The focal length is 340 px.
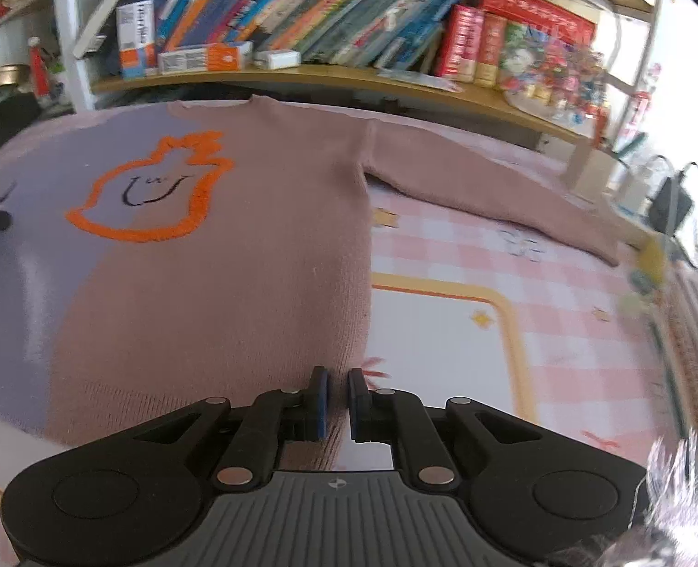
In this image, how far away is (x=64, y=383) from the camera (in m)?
0.13

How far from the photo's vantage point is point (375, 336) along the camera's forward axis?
19.6 cm

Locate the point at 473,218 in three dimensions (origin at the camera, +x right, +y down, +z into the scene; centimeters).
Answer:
(11.1, -5.8, 28.8)

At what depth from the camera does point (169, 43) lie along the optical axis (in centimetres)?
42.6

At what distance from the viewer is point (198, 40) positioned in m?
0.43

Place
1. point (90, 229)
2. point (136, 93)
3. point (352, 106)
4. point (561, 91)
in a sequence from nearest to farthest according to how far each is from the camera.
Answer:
point (90, 229), point (561, 91), point (136, 93), point (352, 106)

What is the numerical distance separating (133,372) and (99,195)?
0.587ft

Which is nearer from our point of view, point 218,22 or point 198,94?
point 218,22

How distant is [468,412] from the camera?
0.261ft

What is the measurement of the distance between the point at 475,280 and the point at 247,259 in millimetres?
157

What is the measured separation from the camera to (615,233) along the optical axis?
310 millimetres

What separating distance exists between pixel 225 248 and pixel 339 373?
104 mm

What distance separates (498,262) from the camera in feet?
0.83

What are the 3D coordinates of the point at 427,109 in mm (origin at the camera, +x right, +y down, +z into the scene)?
(159, -350, 616)

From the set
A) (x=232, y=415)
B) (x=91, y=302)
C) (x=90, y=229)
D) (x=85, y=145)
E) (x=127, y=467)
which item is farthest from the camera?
(x=85, y=145)

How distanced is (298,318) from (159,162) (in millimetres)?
207

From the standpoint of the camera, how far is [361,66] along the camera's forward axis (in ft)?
1.54

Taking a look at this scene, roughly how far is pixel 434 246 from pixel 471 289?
0.05m

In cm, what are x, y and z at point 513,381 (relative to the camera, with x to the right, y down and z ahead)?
(10.1, 5.9, 18.6)

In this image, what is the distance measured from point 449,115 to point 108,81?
66.4 centimetres

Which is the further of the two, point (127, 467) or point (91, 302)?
point (91, 302)

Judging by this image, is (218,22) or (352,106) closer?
(218,22)

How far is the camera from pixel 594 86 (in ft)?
1.22
